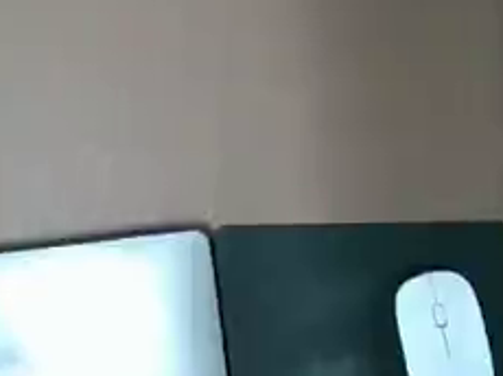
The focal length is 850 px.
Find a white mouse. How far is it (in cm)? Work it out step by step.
Location: (445, 335)
Endpoints: (406, 355), (489, 337)
Size in pixels = sqrt((489 - 406)**2 + (355 - 337)**2) = 85 px
True size ~ 5.8 cm
Depth = focal length * true size / size in pixels = 850 * 5.8 / 85 = 58.0 cm
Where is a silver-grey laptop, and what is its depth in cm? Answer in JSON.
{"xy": [75, 368], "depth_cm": 59.5}
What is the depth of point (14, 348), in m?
0.593
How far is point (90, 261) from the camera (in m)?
0.585
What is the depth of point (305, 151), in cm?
58.2
